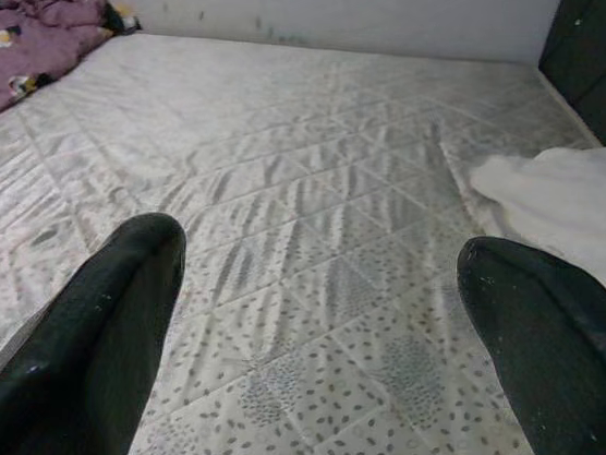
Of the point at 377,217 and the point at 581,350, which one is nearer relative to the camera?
the point at 581,350

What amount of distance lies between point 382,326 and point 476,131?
1.938 feet

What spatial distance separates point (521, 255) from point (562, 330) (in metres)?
0.019

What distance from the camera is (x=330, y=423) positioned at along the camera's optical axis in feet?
1.412

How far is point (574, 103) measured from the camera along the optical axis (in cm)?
101.4

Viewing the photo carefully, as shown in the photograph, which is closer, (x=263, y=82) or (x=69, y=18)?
(x=263, y=82)

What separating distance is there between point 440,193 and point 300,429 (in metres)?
0.475

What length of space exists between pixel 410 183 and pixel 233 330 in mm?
419

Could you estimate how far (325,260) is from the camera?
0.609 meters

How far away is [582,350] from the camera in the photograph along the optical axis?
64 mm

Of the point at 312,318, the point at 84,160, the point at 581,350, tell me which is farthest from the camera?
the point at 84,160

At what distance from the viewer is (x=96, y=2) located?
127.9 centimetres

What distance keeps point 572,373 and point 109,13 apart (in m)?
1.549

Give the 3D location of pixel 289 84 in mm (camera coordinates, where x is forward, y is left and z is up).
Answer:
(1095, 35, 357)

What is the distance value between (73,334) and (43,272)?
59.3cm

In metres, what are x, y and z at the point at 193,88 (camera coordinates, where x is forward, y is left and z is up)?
(1.054, 0.265, 0.335)

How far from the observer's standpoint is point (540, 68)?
123.0cm

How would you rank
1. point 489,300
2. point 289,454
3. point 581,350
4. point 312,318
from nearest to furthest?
point 581,350 → point 489,300 → point 289,454 → point 312,318

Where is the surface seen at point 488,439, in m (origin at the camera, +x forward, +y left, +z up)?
(0.433, -0.179, -0.204)

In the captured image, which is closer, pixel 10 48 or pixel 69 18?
pixel 10 48

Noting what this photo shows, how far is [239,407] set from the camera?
0.438m

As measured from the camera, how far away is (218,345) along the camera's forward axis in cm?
49.3

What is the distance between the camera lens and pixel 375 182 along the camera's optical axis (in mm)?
767
